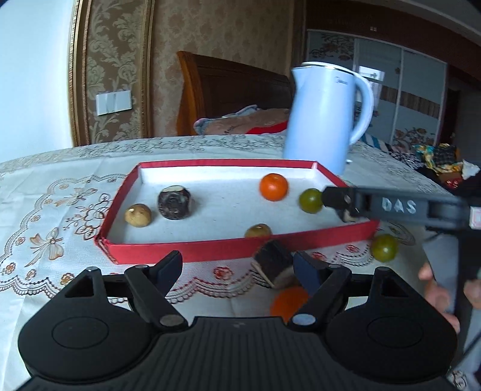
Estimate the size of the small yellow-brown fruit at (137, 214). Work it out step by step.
Physical size: about 2.7 cm
Opposite edges: (137, 203), (137, 227)
Size in pixels = 227 - 203 = 24 px
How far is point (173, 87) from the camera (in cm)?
111.8
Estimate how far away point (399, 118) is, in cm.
258.8
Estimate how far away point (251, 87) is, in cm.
164.3
